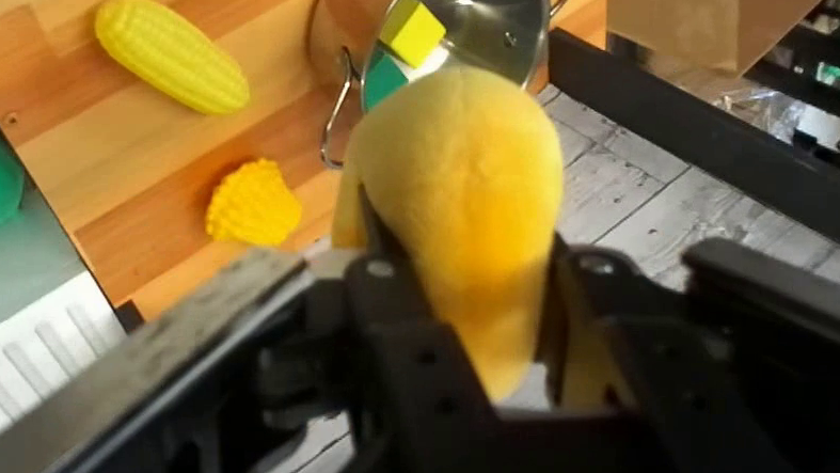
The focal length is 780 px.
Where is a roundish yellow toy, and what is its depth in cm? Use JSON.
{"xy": [461, 171], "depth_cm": 14.7}
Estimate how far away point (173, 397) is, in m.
0.102
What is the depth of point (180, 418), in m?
0.104
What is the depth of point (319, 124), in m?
0.467
